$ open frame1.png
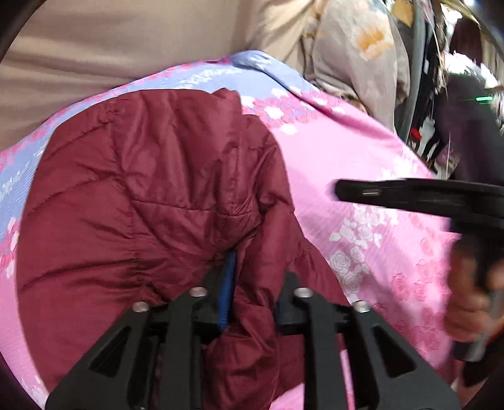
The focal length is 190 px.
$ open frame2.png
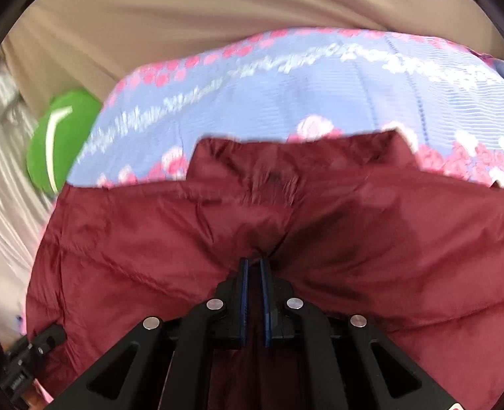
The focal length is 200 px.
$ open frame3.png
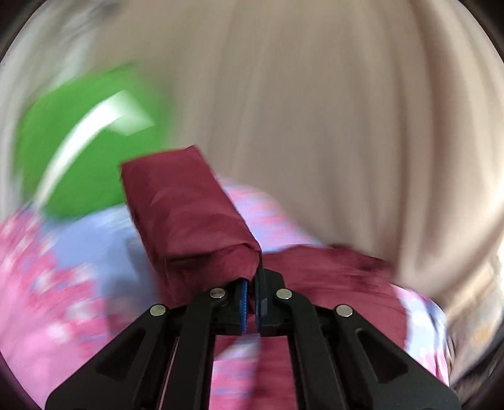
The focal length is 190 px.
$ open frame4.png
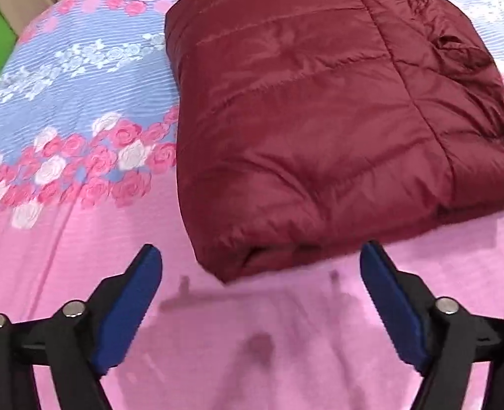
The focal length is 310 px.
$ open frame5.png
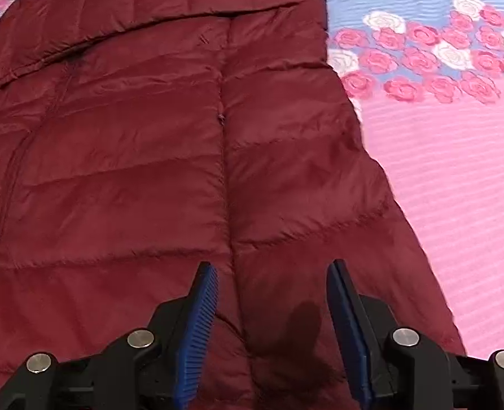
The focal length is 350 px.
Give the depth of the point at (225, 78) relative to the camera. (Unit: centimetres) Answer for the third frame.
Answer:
31.6 cm
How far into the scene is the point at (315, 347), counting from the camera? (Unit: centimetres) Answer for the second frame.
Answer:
4.9 cm
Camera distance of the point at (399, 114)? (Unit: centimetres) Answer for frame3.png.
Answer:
25.3 cm
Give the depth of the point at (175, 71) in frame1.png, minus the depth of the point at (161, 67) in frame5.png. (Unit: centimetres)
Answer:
11.3 cm
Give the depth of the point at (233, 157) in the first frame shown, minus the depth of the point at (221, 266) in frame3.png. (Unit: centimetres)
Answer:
4.0 cm
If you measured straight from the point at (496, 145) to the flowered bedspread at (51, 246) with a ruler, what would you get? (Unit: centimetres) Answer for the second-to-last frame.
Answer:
34.4 cm
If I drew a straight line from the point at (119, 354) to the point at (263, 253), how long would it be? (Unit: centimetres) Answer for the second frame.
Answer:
9.8 cm
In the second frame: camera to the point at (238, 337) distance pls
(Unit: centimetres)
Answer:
6.0 cm
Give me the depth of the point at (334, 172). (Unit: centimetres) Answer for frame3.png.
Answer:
36.9 cm
